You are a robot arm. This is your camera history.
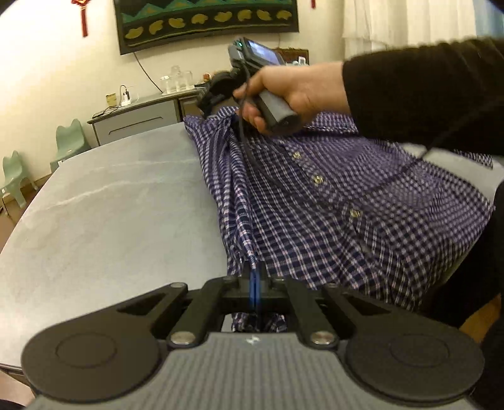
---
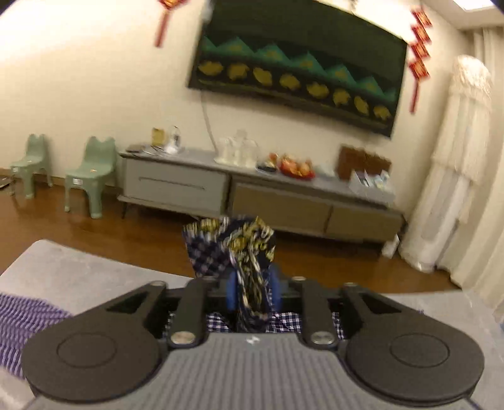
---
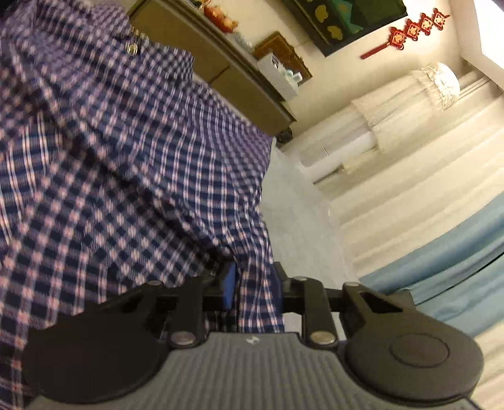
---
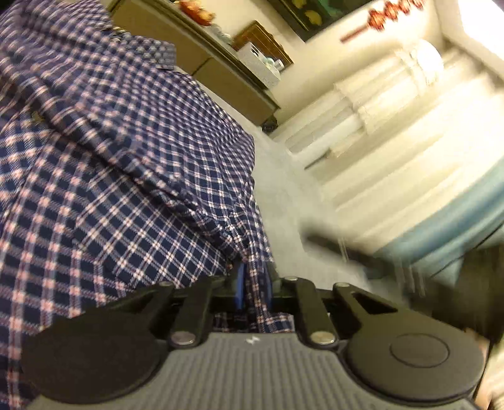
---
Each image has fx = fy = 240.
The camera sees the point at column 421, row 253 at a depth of 1.3 meters.
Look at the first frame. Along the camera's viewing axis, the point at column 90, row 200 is 0.4 meters out.
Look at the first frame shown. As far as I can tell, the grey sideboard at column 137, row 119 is 1.4 meters from the camera.
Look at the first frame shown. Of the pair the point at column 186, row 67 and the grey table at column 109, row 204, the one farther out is the point at column 186, row 67.
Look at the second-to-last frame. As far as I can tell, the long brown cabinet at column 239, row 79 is 1.1 meters from the camera.
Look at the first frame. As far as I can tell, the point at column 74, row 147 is 1.4 meters from the camera.
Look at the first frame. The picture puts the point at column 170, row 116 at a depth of 1.4 meters.
